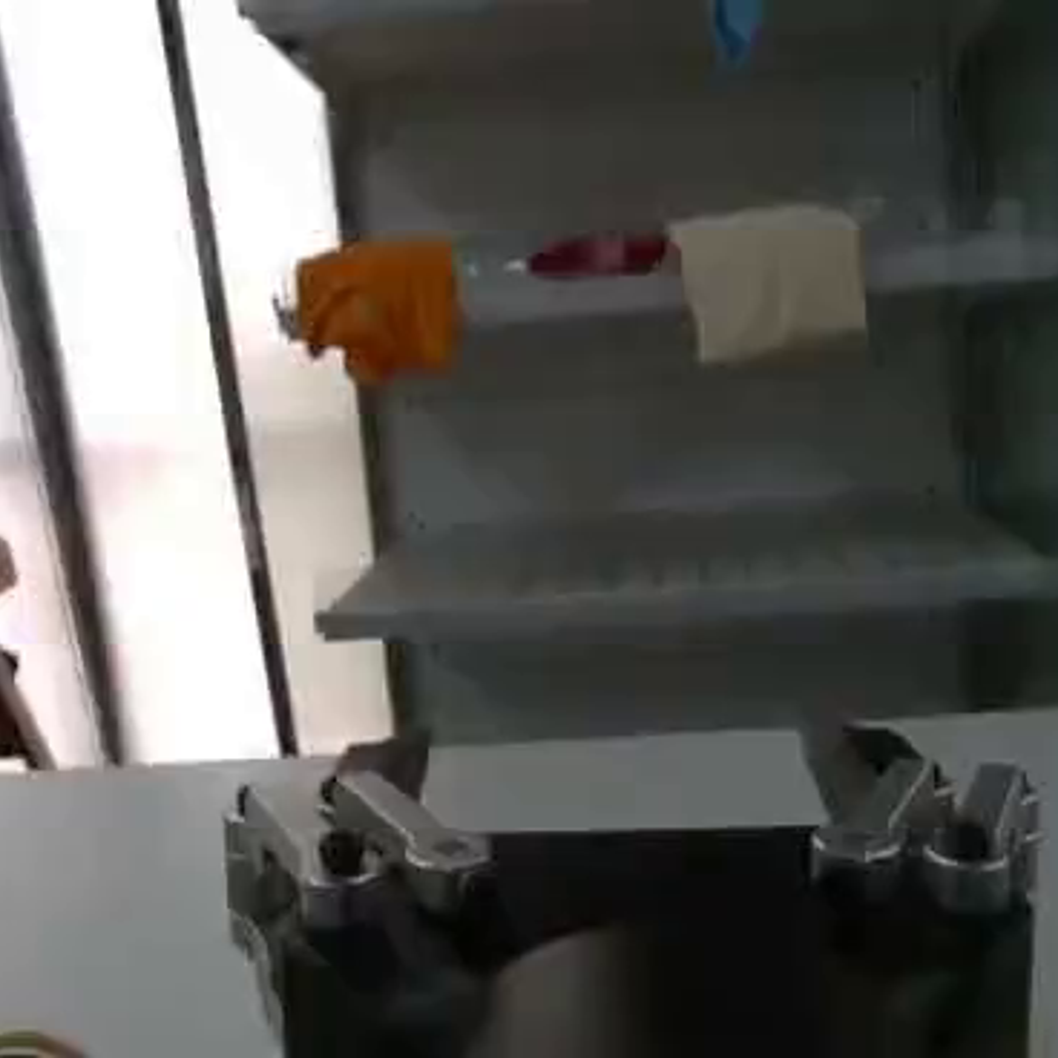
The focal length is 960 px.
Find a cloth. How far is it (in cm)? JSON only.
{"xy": [771, 263], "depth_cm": 105.6}
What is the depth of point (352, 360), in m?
1.10
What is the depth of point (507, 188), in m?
1.43
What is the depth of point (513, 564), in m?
1.29
